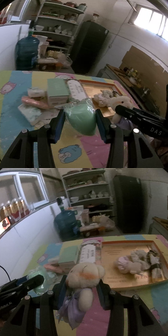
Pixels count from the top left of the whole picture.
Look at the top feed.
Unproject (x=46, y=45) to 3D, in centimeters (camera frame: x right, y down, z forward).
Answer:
(-60.9, -65.2, 108.4)

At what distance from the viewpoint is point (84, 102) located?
0.392 feet

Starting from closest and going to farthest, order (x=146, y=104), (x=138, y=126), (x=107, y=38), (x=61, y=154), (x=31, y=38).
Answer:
(x=138, y=126), (x=61, y=154), (x=31, y=38), (x=146, y=104), (x=107, y=38)

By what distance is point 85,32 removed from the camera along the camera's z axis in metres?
1.602

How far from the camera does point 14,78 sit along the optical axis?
0.273m

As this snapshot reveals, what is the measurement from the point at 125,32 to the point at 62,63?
1728 millimetres

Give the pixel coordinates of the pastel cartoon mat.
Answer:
(10, 103)

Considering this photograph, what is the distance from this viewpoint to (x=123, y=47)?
1593 mm

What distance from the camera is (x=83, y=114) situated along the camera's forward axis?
100mm

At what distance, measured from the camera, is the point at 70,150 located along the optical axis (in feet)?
0.539

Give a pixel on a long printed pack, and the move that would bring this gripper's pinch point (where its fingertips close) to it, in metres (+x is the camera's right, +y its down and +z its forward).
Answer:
(76, 90), offset (-0.022, -0.021, 0.165)

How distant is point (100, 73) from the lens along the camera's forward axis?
1.729 meters

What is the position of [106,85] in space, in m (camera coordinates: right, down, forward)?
(0.152, 0.011, 0.524)

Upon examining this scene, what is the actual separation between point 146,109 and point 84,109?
40.96 inches

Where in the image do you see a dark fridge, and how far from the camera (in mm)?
(88, 49), 1862 mm

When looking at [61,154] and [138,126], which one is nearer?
[138,126]

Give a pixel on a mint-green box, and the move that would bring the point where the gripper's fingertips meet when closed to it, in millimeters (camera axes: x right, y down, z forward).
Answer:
(57, 89), offset (-80, -28, 122)

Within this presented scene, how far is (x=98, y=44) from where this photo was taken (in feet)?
6.110

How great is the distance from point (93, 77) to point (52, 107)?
400 millimetres

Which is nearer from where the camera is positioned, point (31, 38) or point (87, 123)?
point (87, 123)

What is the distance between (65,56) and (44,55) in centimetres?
47.1

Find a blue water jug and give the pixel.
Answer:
[26, 53]

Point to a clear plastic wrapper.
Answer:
[81, 119]
